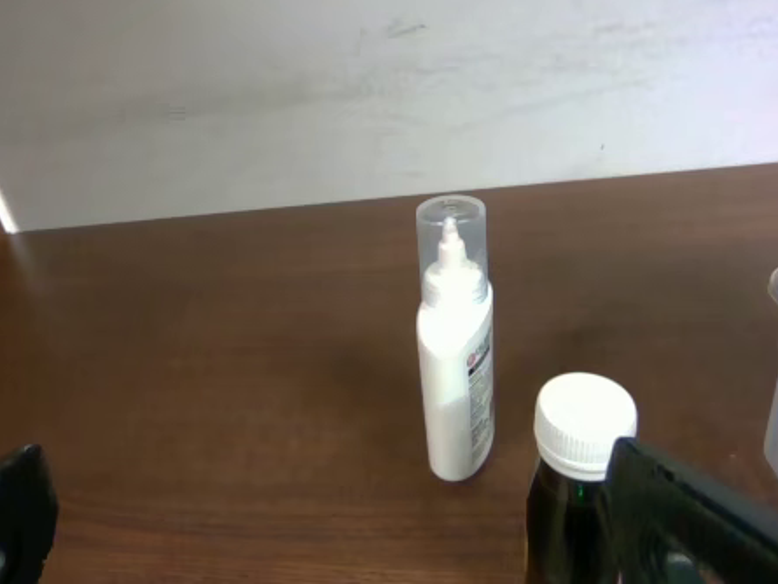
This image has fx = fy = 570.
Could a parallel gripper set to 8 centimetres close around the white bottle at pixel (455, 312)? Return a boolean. True
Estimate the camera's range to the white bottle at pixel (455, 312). Estimated at 24.5 centimetres.
